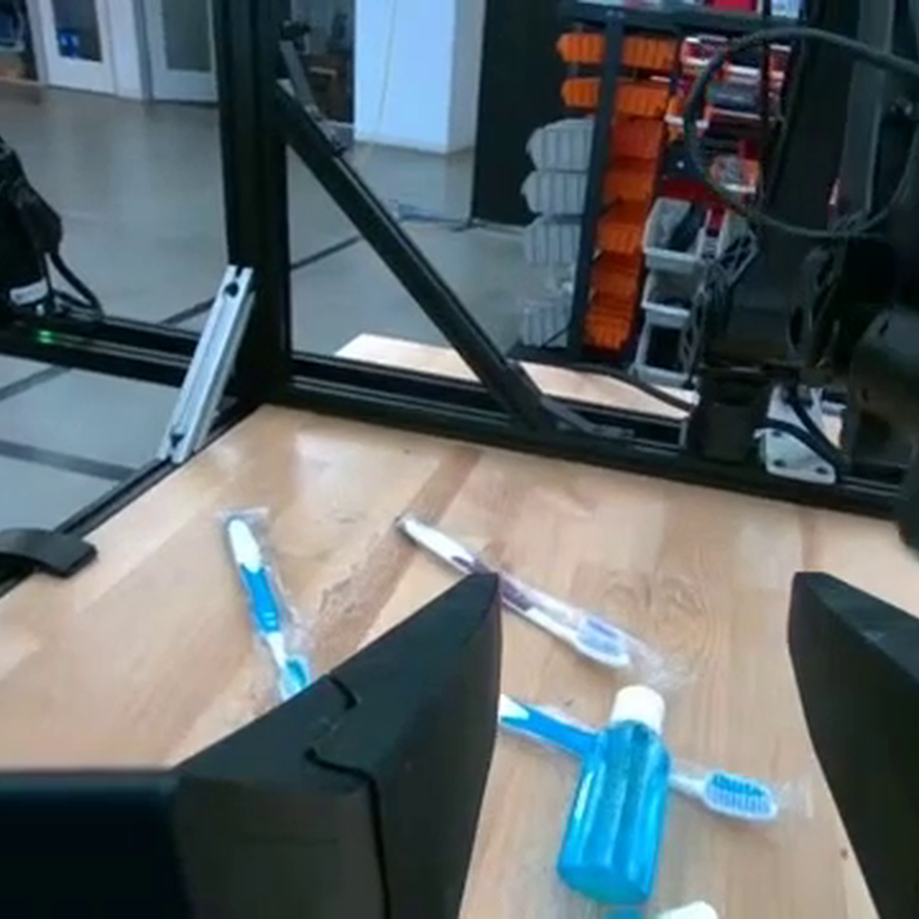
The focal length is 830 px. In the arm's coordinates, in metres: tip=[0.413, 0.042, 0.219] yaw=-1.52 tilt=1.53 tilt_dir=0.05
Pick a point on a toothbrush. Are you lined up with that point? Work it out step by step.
Toothbrush: at (733, 795)
Where the gripper would land, going straight down: below the image
Gap right in the image ≈ 0.082 m
Gap up in the image ≈ 0.168 m
Image right, in the arm's axes = (cos(yaw), sin(yaw)) = (cos(-1.52), sin(-1.52)) = (0.051, -0.999)
Image up, in the arm's axes = (-sin(yaw), cos(yaw)) = (0.999, 0.051)
Move = gap right × image right + gap up × image up = 0.082 × (0.051, -0.999) + 0.168 × (0.999, 0.051) = (0.172, -0.073) m
Target = tip + move = (0.413, 0.042) + (0.172, -0.073) = (0.585, -0.031) m
Distance to move = √(0.172² + (-0.073)²) = 0.187 m
Lined up (within 0.02 m)? 0.187 ≥ 0.02, so no
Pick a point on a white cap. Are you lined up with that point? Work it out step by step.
White cap: at (639, 703)
Where the gripper would land, going straight down: below the image
Gap right in the image ≈ 0.042 m
Gap up in the image ≈ 0.201 m
Image right, in the arm's axes = (cos(yaw), sin(yaw)) = (cos(-1.52), sin(-1.52)) = (0.051, -0.999)
Image up, in the arm's axes = (-sin(yaw), cos(yaw)) = (0.999, 0.051)
Move = gap right × image right + gap up × image up = 0.042 × (0.051, -0.999) + 0.201 × (0.999, 0.051) = (0.203, -0.032) m
Target = tip + move = (0.413, 0.042) + (0.203, -0.032) = (0.616, 0.010) m
Distance to move = √(0.203² + (-0.032)²) = 0.206 m
Lined up (within 0.02 m)? 0.206 ≥ 0.02, so no
